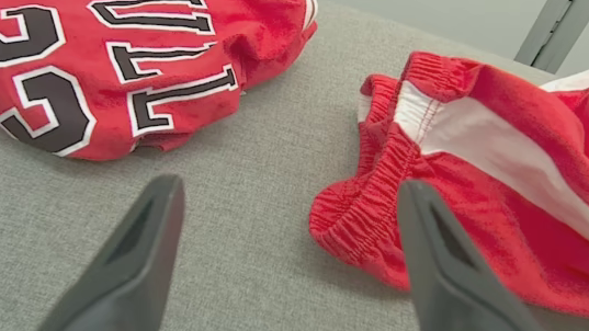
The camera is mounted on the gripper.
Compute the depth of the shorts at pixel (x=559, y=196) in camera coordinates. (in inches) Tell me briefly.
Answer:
Roughly 9.3 inches from the viewpoint.
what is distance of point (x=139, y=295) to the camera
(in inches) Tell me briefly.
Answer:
3.0 inches from the camera.
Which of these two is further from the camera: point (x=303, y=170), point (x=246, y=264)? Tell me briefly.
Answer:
Probably point (x=303, y=170).
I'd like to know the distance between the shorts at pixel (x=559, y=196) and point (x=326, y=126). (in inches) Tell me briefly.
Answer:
Around 5.3 inches, point to point.
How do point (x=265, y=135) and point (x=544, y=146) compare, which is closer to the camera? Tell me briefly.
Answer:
Point (x=544, y=146), it seems.
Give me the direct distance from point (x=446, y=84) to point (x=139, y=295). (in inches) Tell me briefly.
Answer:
~7.5 inches
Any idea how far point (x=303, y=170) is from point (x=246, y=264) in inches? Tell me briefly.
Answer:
2.8 inches
